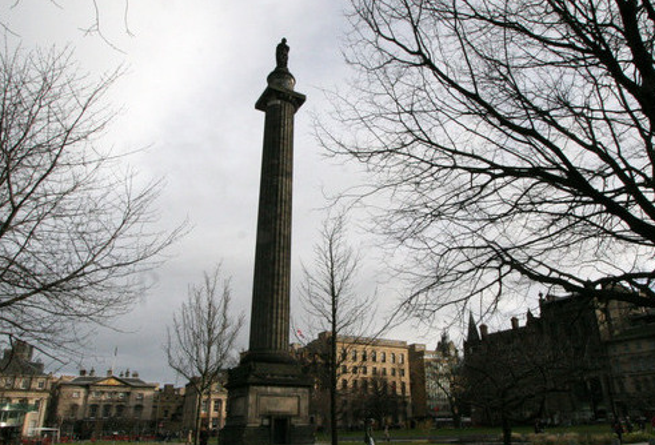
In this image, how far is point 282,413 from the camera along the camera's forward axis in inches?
1307

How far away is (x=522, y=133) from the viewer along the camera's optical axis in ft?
19.0

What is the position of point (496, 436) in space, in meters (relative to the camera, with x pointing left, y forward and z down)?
(-13.68, 38.05, 17.26)

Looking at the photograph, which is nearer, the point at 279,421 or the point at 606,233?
the point at 606,233

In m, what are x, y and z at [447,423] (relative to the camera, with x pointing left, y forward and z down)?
(-18.09, 71.41, 30.12)

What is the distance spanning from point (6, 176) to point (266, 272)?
25278 mm

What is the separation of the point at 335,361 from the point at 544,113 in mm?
7114

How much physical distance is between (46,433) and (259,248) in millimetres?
49181

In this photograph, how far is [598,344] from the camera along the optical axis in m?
10.9

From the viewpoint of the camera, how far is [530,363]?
1603cm

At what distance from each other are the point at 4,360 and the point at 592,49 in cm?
1394

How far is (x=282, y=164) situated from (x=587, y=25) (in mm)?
34001

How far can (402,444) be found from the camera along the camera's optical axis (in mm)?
35326

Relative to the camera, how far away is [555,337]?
28.5 feet

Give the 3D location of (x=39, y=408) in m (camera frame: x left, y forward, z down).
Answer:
(42.15, 74.83, 27.68)

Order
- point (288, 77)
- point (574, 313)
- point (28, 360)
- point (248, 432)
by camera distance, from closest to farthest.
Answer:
point (574, 313) → point (28, 360) → point (248, 432) → point (288, 77)

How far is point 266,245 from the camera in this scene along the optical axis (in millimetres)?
37214

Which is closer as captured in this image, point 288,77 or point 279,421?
point 279,421

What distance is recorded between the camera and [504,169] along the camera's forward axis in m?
5.90

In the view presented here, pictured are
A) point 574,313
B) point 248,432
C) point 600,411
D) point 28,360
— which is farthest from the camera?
point 600,411

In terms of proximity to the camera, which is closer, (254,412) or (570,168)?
(570,168)

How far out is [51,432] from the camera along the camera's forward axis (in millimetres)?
59074

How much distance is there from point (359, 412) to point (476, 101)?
228 feet
